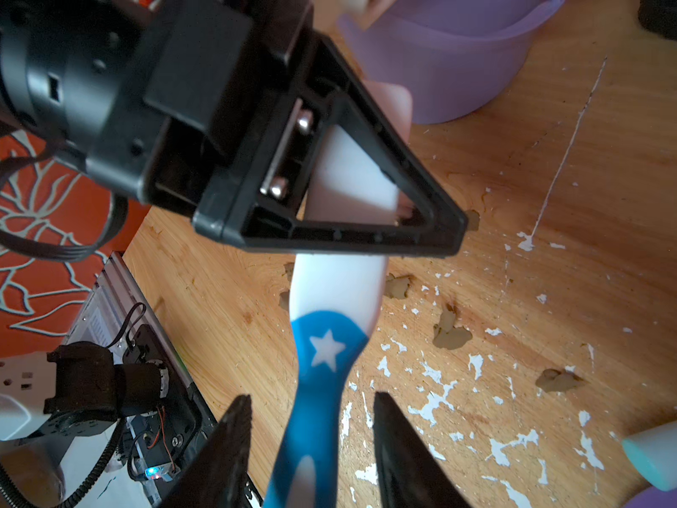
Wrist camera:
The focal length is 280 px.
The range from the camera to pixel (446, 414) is 10.0 inches.
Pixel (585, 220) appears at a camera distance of 9.9 inches.
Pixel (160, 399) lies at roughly 14.9 inches from the camera.
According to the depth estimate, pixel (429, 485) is 2.6 inches from the camera.
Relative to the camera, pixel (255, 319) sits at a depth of 14.2 inches.
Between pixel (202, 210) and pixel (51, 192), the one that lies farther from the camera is pixel (51, 192).
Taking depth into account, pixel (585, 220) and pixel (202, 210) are 11.7 inches apart.
